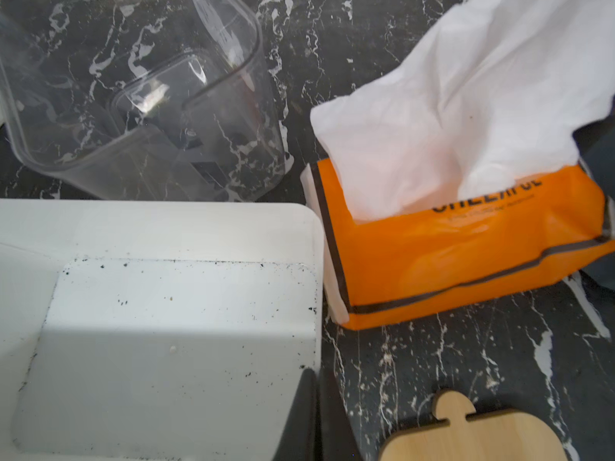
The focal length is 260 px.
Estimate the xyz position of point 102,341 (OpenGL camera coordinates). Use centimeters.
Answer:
(-15.3, -7.7, -19.8)

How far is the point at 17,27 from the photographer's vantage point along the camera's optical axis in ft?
1.001

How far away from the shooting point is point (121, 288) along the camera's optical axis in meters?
0.207

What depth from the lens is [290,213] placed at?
137 mm

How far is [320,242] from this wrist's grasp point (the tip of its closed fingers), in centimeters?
6.3

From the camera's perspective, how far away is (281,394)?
0.539 feet

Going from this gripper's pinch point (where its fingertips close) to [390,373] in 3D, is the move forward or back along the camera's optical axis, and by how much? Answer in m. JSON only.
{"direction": "forward", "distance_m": 0.081}

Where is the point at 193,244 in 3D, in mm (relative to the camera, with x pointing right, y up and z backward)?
(-79, -9, -183)

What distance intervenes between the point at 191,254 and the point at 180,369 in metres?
0.077

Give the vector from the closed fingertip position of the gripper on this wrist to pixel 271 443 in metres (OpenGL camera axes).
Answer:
(-0.026, -0.066, -0.058)

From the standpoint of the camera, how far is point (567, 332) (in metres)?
0.175

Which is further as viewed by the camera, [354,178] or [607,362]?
[607,362]

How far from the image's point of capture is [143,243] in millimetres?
186

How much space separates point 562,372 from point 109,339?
1.065 ft

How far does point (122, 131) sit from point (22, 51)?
0.549 feet

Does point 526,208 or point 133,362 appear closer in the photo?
point 526,208

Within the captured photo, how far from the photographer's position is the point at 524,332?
0.177m

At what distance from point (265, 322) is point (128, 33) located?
1.070ft

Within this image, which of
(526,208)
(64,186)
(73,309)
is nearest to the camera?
(526,208)

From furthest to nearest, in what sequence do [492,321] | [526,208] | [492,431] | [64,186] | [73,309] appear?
[64,186] > [73,309] > [492,321] > [492,431] > [526,208]

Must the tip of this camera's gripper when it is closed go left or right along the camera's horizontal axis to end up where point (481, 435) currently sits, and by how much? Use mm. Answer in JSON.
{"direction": "right", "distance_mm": 105}

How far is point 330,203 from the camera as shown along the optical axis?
5.80 inches

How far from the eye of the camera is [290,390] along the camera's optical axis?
16.4 centimetres

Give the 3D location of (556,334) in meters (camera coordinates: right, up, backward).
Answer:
(0.178, -0.069, -0.175)

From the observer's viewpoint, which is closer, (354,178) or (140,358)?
(354,178)

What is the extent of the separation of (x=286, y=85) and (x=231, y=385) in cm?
24.7

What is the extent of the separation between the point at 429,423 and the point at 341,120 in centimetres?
18.7
